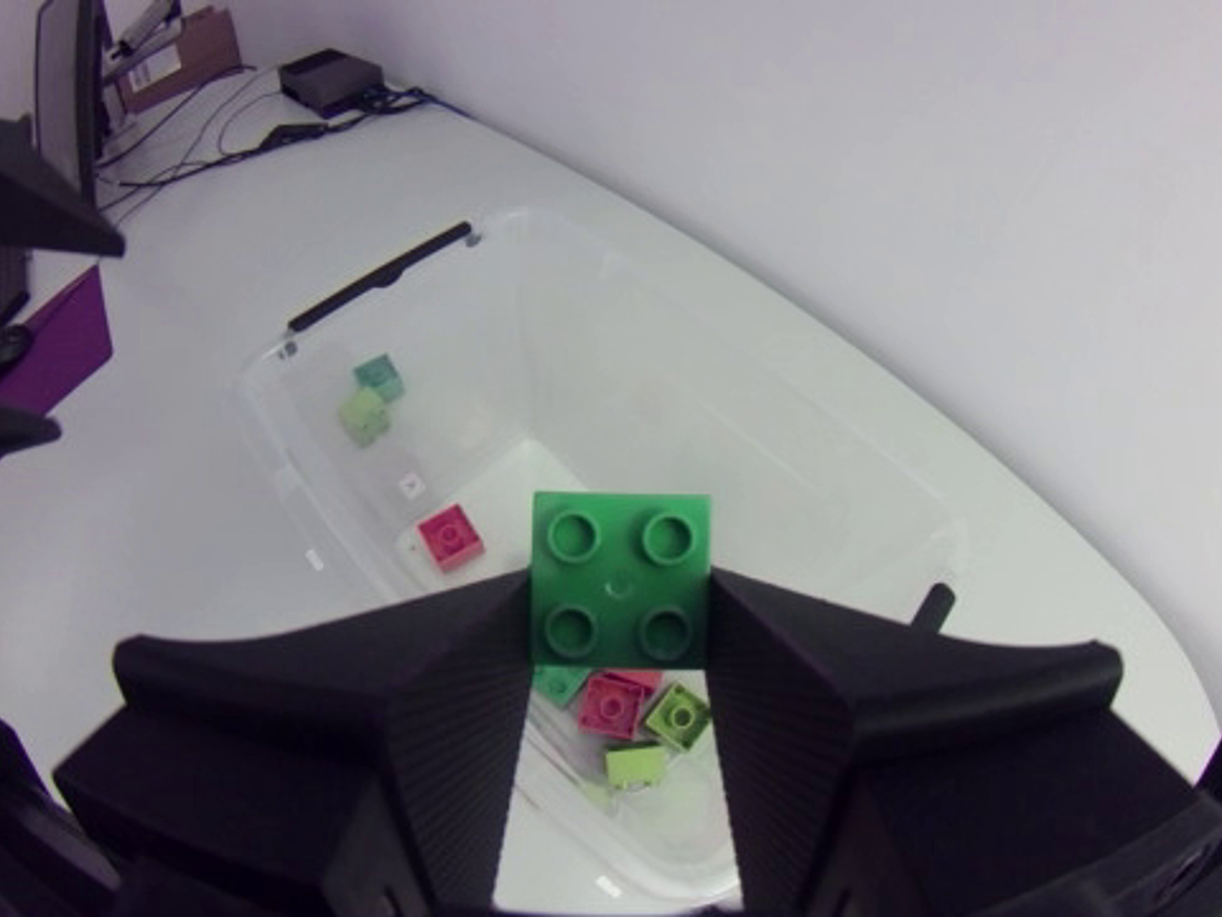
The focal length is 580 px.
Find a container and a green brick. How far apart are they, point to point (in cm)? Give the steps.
Container: pixel (675, 360), depth: about 27.7 cm
Green brick: pixel (619, 579), depth: about 9.4 cm
Difference in the image plane: about 6.3 cm
Depth difference = 27.7 - 9.4 = 18.3 cm
Distance = sqrt(difference in the image plane^2 + depth difference^2) = sqrt(6.3^2 + 18.3^2) = 19.4 cm
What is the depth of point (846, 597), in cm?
26.7
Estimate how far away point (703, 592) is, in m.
0.093
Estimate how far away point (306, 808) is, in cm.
3.0
